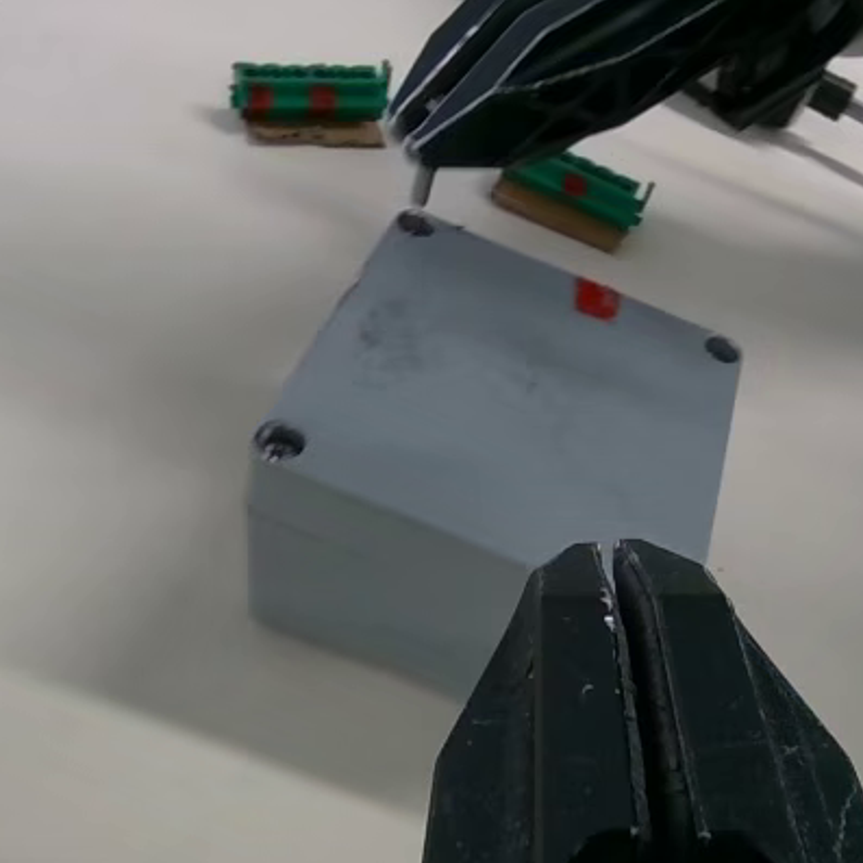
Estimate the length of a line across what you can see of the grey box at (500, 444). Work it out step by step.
Real size ≈ 7.8 cm
Edges: (408, 670), (571, 274)
Apparent size = √((571 − 408)² + (670 − 274)²) = 428 px
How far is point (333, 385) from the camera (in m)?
0.13
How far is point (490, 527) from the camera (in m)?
0.12
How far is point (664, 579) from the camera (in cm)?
8.2
